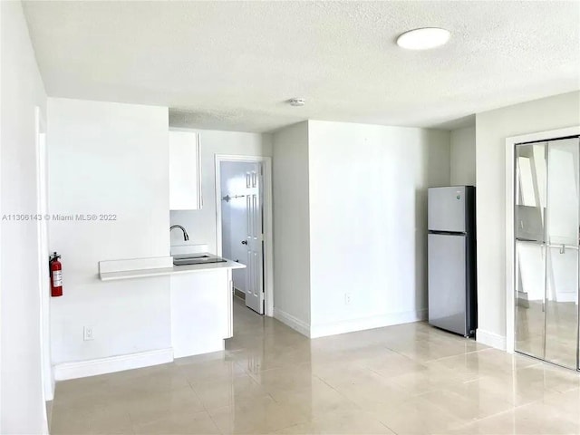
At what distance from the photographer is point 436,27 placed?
2176mm

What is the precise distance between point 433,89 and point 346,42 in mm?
1311

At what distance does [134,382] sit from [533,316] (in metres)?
3.55

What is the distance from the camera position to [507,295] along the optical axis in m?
4.07

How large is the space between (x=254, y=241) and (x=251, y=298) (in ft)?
2.72

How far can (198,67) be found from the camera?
2742 mm

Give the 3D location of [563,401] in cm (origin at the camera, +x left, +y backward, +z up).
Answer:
(-197, -307, -133)

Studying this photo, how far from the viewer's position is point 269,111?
406 centimetres

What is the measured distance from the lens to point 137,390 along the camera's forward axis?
333 cm

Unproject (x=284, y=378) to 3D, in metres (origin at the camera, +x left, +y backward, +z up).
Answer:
(0.05, -3.56, -1.34)

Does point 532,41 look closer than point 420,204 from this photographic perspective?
Yes

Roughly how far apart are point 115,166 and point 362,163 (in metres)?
2.62

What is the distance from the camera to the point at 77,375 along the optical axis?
356 centimetres

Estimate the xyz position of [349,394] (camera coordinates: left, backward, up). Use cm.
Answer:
(-45, -324, -135)

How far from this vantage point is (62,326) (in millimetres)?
3529

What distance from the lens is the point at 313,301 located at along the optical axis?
464 cm

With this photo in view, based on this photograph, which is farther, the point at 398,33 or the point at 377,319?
the point at 377,319

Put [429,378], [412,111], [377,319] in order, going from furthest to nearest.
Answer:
[377,319], [412,111], [429,378]

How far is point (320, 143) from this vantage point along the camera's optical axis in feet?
15.2

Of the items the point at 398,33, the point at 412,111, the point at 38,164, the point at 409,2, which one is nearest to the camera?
the point at 409,2

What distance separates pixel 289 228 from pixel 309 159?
92 centimetres

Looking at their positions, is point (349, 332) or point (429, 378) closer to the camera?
point (429, 378)

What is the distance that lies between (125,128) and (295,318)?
2748 mm
